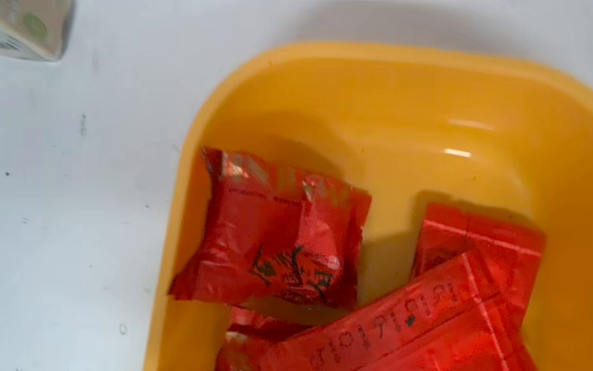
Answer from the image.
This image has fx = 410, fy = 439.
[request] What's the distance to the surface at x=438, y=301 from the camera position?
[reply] Close to 6.6 inches.
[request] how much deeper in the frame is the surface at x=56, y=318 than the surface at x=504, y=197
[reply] by 1.2 inches
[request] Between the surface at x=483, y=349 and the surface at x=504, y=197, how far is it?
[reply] Around 2.8 inches, point to point.
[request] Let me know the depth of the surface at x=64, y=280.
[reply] It's roughly 9.0 inches from the lens.
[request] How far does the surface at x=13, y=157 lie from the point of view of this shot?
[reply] It's 9.7 inches away.
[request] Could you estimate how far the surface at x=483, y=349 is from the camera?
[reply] It's 6.3 inches away.
